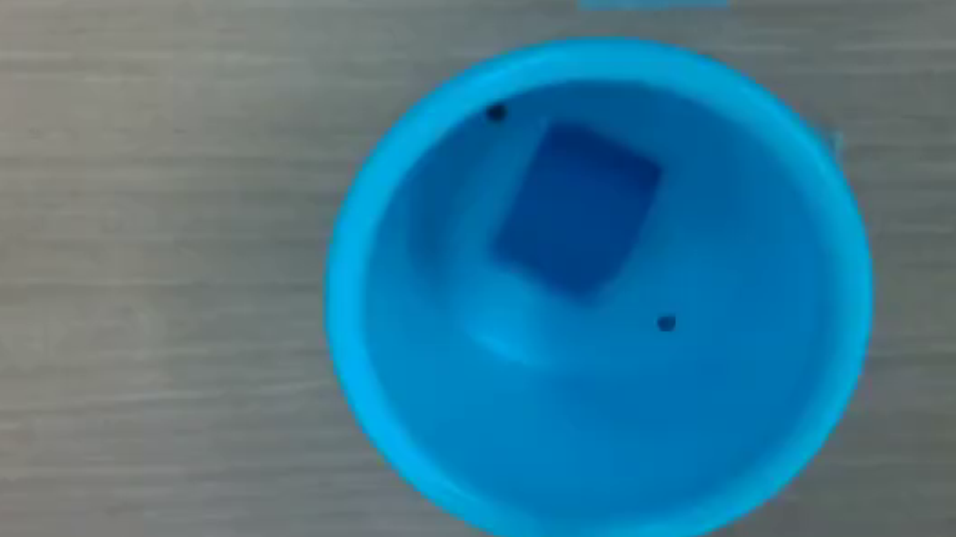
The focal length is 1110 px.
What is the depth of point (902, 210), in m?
0.268
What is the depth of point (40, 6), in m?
0.270
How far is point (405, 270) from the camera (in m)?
0.249
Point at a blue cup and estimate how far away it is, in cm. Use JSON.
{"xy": [600, 275], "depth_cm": 27.1}
